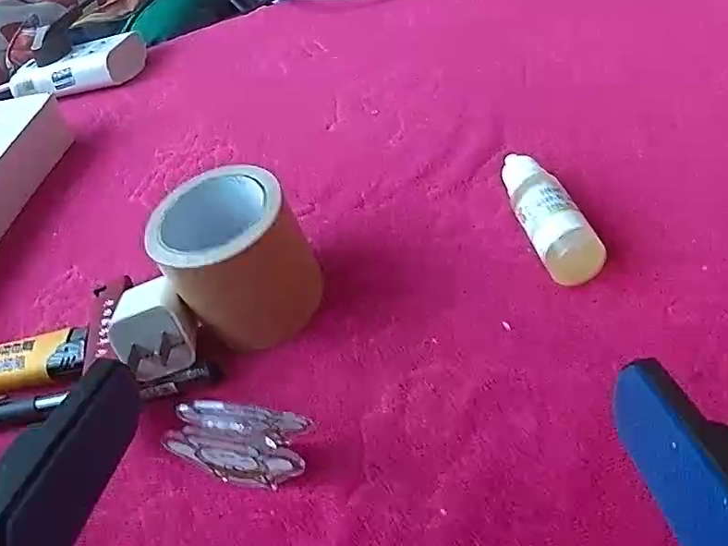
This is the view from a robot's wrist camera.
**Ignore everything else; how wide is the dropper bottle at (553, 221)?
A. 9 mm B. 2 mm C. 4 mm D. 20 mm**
D

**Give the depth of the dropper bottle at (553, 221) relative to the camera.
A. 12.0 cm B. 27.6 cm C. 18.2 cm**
C

